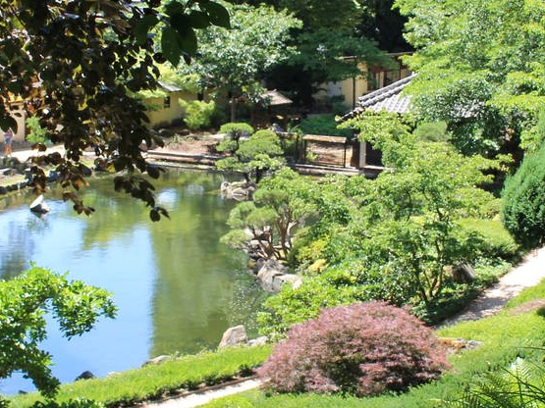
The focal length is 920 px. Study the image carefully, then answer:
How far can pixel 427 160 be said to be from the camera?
43.6ft

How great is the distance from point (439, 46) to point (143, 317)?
8.04m

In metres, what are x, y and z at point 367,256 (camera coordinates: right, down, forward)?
(1.39, 0.75, 13.35)

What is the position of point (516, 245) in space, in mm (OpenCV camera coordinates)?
(4245, 723, 15941)

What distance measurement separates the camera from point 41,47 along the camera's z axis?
306 centimetres

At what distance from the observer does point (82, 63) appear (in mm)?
2922

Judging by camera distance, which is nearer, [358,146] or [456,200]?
[456,200]

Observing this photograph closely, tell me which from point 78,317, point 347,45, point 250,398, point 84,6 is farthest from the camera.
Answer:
point 347,45

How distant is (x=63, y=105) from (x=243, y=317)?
40.1 ft

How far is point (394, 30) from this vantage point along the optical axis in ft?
122

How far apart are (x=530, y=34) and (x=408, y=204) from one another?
15.8 feet

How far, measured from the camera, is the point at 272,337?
1236 centimetres

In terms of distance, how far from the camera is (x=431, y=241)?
1306cm

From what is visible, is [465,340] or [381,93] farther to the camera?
[381,93]

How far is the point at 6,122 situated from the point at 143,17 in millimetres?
1571

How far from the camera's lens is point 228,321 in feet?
49.3

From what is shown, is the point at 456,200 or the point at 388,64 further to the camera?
the point at 388,64

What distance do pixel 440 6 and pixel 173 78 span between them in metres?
13.1

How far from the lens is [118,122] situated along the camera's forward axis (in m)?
3.02

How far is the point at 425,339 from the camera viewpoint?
29.1 feet

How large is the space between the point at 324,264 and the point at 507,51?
16.7ft

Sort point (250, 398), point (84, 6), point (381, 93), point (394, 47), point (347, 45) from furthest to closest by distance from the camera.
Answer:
point (394, 47) > point (347, 45) > point (381, 93) > point (250, 398) > point (84, 6)

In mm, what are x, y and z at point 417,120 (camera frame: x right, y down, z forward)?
(3166, -1829, 19839)
